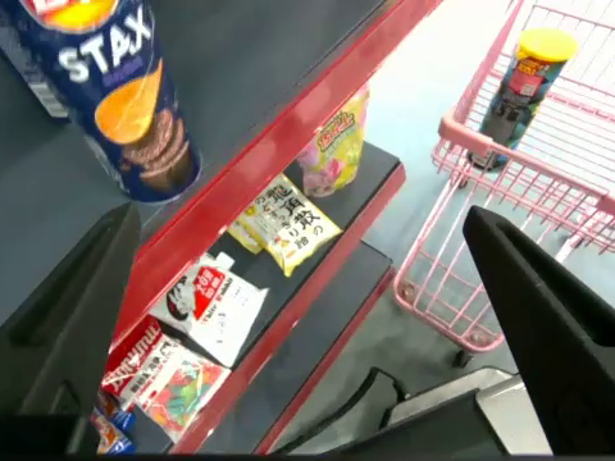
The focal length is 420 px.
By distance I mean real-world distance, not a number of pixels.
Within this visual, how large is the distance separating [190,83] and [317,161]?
1.224 ft

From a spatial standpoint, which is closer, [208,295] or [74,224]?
[74,224]

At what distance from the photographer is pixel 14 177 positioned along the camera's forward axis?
323mm

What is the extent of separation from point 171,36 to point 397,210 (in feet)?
3.50

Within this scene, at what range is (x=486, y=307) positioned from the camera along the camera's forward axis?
3.689 ft

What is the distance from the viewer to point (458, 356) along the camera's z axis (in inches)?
45.03

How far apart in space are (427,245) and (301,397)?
56.4 centimetres

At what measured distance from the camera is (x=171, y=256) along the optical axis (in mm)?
302

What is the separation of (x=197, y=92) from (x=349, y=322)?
2.676ft

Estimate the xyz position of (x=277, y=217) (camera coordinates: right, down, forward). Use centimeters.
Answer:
(-5.5, -2.3, 74.3)

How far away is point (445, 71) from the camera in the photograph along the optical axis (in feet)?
5.43

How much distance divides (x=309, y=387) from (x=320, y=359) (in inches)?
3.05

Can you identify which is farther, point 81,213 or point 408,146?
point 408,146

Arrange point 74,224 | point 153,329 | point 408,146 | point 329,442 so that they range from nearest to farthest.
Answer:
point 74,224, point 153,329, point 329,442, point 408,146

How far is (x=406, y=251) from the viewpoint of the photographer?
130.4 centimetres

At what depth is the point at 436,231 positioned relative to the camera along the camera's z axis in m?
1.27

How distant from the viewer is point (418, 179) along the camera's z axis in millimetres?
1427

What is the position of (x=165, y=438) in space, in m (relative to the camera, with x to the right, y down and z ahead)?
(-0.208, 0.305, 0.587)

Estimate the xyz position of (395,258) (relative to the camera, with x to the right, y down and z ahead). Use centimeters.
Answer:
(26.2, 8.6, 128.9)

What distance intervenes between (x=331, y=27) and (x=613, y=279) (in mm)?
1252

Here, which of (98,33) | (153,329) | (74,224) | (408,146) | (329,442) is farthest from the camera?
(408,146)

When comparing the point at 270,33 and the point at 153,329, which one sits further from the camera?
the point at 153,329

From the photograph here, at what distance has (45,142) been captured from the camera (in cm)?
33.9
